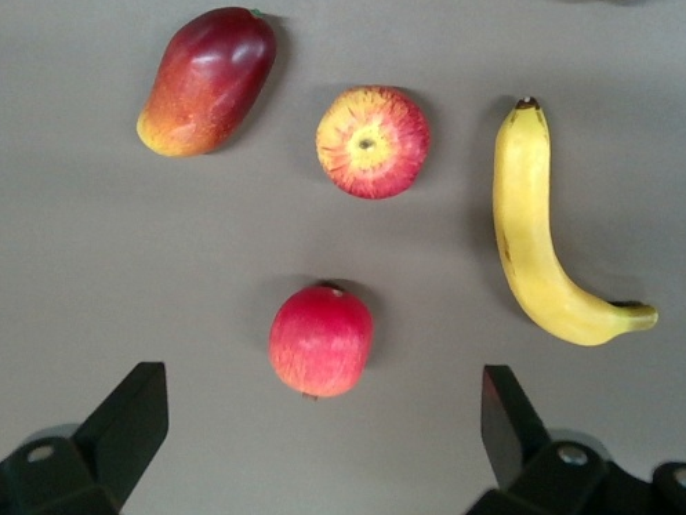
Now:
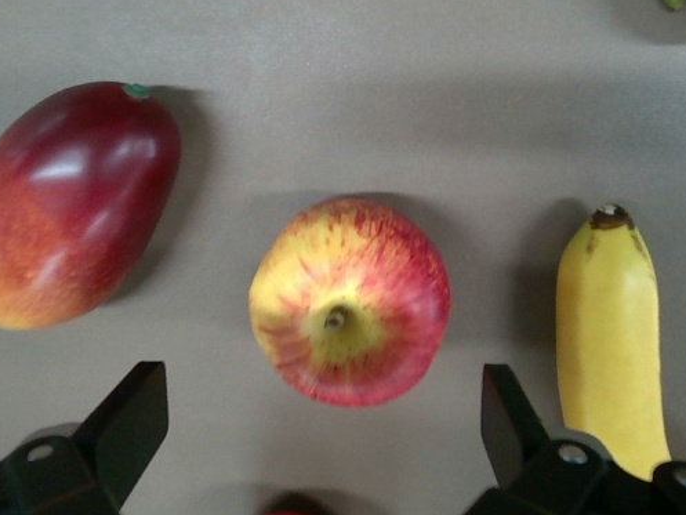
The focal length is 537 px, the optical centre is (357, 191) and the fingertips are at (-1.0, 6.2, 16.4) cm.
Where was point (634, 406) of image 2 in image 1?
[531, 212]
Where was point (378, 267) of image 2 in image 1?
[390, 114]
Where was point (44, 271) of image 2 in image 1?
[199, 114]
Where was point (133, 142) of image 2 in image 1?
[253, 43]
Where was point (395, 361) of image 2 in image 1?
[397, 167]
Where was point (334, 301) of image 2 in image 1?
[365, 132]
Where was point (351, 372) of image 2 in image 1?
[372, 173]
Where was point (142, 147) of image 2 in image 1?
[258, 46]
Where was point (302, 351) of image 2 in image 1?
[346, 161]
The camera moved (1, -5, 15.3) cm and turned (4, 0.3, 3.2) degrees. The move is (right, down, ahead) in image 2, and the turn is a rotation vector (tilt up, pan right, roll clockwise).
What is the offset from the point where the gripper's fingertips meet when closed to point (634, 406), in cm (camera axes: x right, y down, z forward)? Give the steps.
Same point in image 1: (531, 212)
Lens distortion: small
With the camera's turn undone = (531, 212) rotated by (-4, -0.3, -3.2) degrees = (531, 240)
Shift in y = 240 - 406 = -166 px
Pixels from centre = 240 - 191 = 49 px
Depth = (focal length × move down - pixels from centre × move ahead) / shift = (537 × (-5) - 49 × 15.3) / (-166) = (-2685 - 749.7) / (-166) = -3434.7 / (-166) = 20.7 cm
Right of the camera ≈ 10.8 cm
Down from the camera ≈ 8.4 cm
Offset = (right, down, depth) - fingertips = (10.8, 8.4, 20.7) - (-1.0, 6.2, 16.4) = (11.8, 2.2, 4.3) cm
Between the fingers? no
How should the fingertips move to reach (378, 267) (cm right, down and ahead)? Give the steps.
Same point in image 1: (390, 114)
Lens distortion: small
With the camera's turn undone = (390, 114) rotated by (-4, -0.3, -3.2) degrees = (384, 150)
Shift in y = 150 - 267 = -117 px
Pixels from centre = 150 - 191 = -41 px
Depth = (focal length × move down - pixels from centre × move ahead) / shift = (537 × (-5) - (-41) × 15.3) / (-117) = (-2685 - (-627.3)) / (-117) = -2057.7 / (-117) = 17.6 cm
Right of the camera = (x - centre x) × depth / focal length = (378 - 357) × 17.6 / 537 = 0.7 cm
Down from the camera = (y - centre y) × depth / focal length = (267 - 191) × 17.6 / 537 = 2.5 cm
Offset = (right, down, depth) - fingertips = (0.7, 2.5, 17.6) - (-1.0, 6.2, 16.4) = (1.7, -3.7, 1.2) cm
Between the fingers? no
